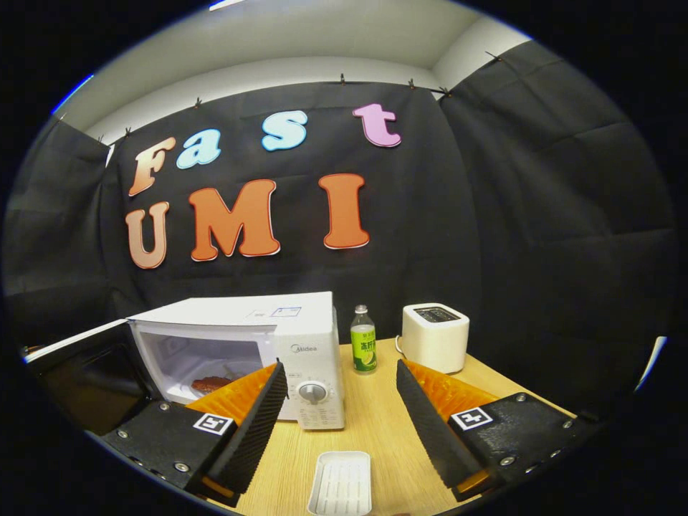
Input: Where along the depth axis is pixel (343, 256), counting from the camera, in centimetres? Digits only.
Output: 84
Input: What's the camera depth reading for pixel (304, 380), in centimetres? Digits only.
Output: 28
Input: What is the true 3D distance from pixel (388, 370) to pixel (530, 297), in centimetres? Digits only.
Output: 61
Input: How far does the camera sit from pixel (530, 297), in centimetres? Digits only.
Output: 63
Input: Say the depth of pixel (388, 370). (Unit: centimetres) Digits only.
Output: 53
